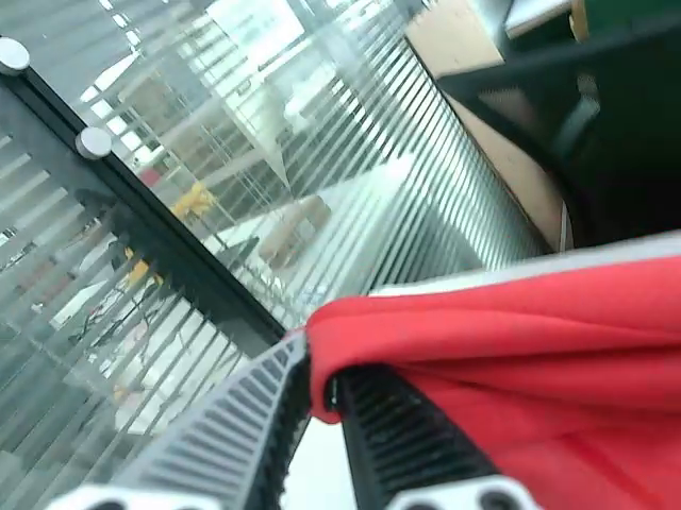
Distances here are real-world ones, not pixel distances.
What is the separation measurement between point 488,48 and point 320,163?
0.639 meters

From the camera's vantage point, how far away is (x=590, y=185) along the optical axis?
2.563 feet

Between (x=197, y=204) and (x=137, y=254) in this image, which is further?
(x=197, y=204)

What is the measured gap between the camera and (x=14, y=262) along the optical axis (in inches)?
18.45

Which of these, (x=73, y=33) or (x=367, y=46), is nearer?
(x=73, y=33)

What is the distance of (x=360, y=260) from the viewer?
0.920m

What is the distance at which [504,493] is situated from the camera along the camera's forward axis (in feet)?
0.241

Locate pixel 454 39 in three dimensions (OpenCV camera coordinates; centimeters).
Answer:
(28.4, -53.8, 120.9)

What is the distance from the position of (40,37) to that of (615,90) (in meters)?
0.678

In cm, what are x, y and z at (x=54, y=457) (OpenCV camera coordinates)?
(-29.9, 21.2, 50.1)

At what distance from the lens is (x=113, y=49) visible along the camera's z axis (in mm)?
594

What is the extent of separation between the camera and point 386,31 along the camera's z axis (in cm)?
111.4

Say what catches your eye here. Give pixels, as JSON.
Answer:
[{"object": "red cloth", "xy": [532, 341]}]

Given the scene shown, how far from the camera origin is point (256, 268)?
742 millimetres

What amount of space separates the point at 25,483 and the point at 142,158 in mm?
381

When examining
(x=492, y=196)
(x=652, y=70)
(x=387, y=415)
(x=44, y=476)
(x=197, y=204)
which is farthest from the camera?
(x=492, y=196)

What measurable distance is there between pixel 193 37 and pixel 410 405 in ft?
2.403

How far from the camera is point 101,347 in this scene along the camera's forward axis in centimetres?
54.6
